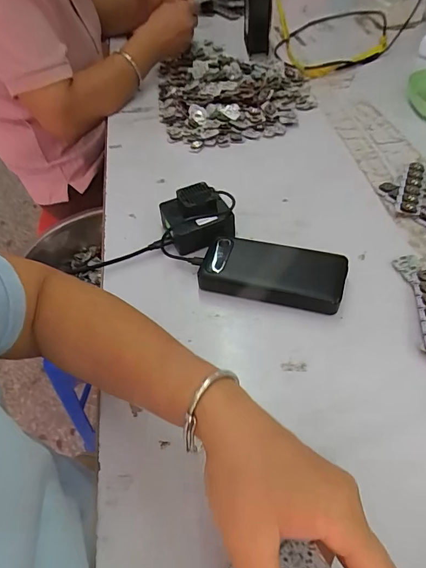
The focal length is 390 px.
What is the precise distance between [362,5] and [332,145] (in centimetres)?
61.5

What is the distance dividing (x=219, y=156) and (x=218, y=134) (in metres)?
0.050

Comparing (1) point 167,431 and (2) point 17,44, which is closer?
(1) point 167,431

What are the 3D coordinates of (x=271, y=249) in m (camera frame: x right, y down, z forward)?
(0.067, -0.032, 0.458)

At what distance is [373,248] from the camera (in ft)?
1.582

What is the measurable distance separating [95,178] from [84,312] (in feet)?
2.107

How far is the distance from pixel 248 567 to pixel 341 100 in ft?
2.568

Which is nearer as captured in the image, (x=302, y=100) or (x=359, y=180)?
(x=359, y=180)

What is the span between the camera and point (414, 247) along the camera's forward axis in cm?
48.1

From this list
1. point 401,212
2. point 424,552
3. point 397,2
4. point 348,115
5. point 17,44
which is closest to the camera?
point 424,552

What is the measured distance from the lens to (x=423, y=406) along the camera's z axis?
1.112 ft

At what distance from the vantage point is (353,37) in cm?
100.6

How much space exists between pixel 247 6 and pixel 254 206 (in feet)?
1.859

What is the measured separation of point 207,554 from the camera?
26.5cm

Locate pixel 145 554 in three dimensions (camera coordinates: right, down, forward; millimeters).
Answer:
(-52, 211, 270)

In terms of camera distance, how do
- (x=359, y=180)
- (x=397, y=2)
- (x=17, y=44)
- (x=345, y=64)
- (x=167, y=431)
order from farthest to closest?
1. (x=397, y=2)
2. (x=345, y=64)
3. (x=17, y=44)
4. (x=359, y=180)
5. (x=167, y=431)

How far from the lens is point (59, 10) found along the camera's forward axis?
704 millimetres

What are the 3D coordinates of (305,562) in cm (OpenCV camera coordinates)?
(5.0, 15.3, 19.1)

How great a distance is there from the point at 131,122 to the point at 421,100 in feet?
1.593

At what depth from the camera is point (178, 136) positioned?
2.223 feet

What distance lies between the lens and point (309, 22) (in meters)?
1.065

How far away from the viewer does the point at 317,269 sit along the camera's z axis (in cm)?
43.2
